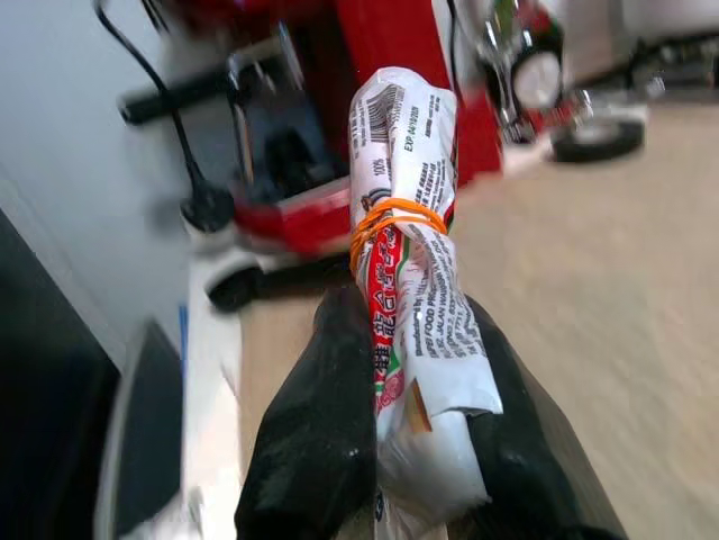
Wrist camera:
1. Given 6.8 inches, is the white food packet at column 409, row 271 nearer the camera than that? Return a boolean.
True
2. Tell me the distance from the viewpoint to point column 384, row 117. Roughly is fine. Say it as you would aloud.
Five inches
3. Guess how far point column 506, row 298 is from the lens. Roughly is fine. Say it as you would aloud.
Ten inches
4. Find out if point column 629, row 509 is farther than 10 inches from the camera
Return a boolean.
False
5. Can you estimate how far point column 506, row 298 is from the white food packet at column 409, row 271? Roughly is fine. Say it as you would aloud.
Eight inches
